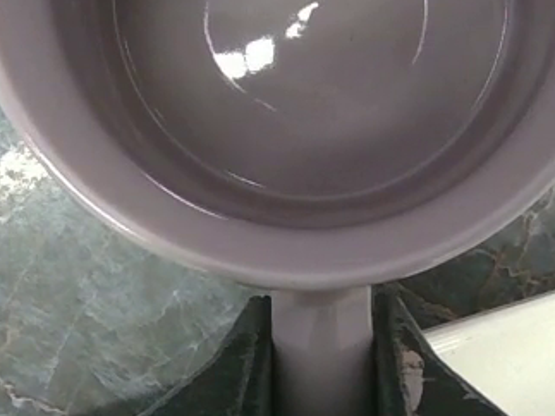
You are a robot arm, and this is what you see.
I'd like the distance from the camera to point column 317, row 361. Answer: 11cm
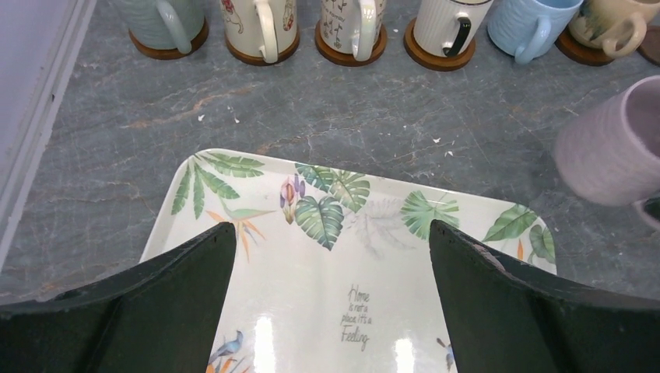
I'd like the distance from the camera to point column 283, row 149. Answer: 43cm
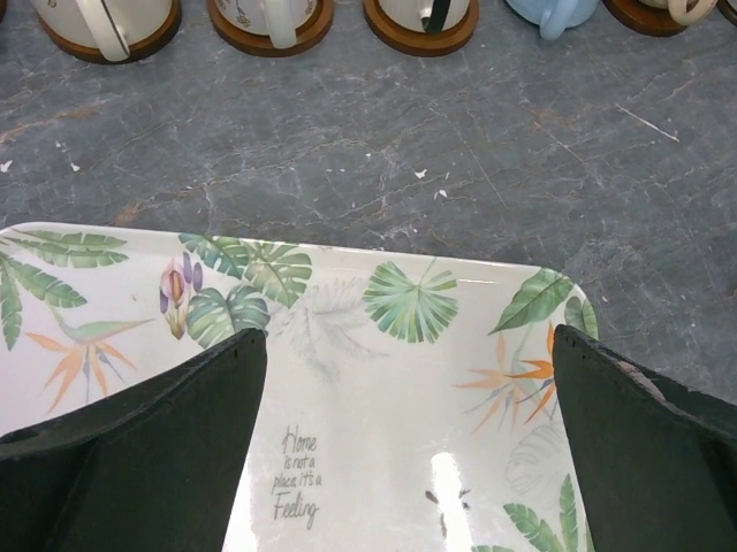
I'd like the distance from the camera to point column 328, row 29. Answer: 45cm
